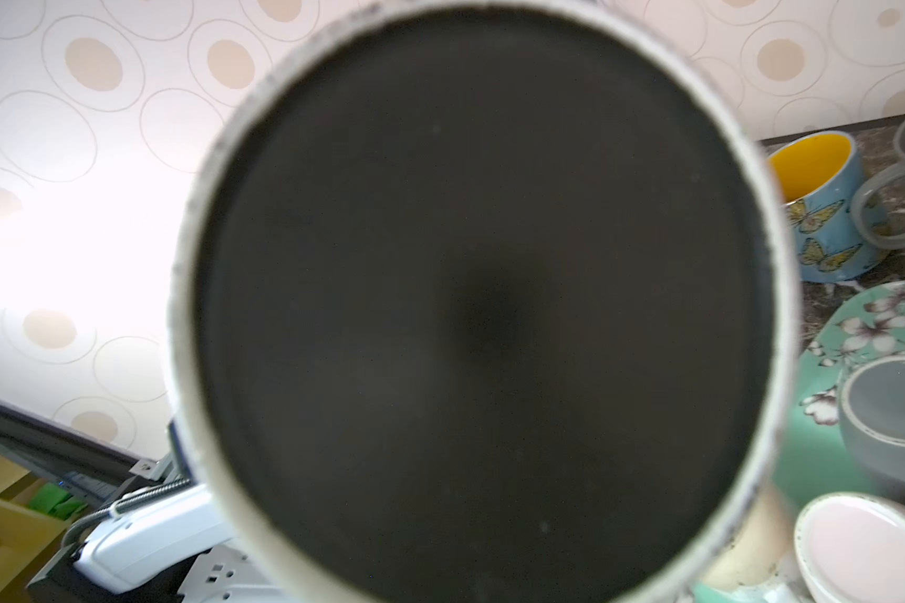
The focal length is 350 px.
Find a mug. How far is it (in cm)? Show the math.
Pixel: (813, 155)
Edge pixels: (808, 135), (848, 279)
Apparent span = sqrt((848 - 808)^2 + (279 - 135)^2) = 149 px
Physical span: about 13.5 cm
Depth = focal length * physical span / apparent span = 350 * 13.5 / 149 = 31.7 cm
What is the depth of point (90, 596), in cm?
26.4
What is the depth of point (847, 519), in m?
0.184
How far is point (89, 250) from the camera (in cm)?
49.7
